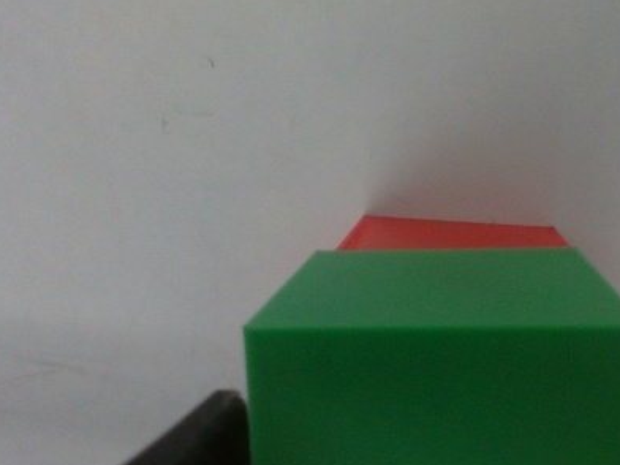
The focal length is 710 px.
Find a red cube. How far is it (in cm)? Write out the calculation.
Position in the image: (453, 234)
Edges: (348, 233), (555, 230)
Size in pixels = √((555 - 348)² + (233 - 230)²) = 207 px
Real size ≈ 5.2 cm
Distance from the camera = focal length × real size / size in pixels = 710 × 5.2 / 207 = 17.8 cm
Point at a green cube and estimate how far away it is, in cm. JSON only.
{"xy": [445, 405], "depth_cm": 9.7}
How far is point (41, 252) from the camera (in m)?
0.194
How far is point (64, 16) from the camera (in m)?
0.180
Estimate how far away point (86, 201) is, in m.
0.190
